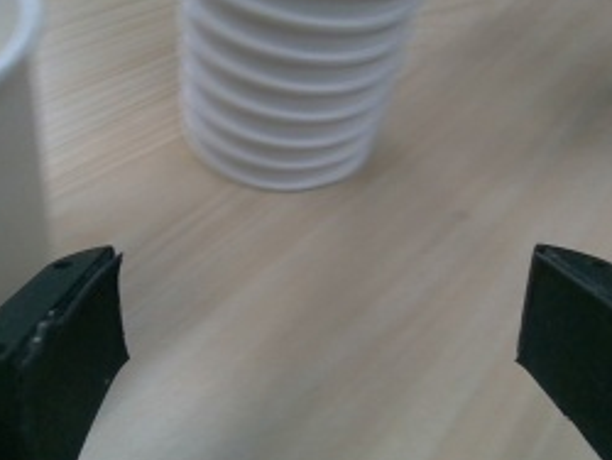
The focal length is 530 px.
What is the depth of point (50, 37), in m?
0.272
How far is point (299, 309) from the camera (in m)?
0.189
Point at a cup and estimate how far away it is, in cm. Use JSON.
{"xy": [297, 15], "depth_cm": 16.3}
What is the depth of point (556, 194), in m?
0.246
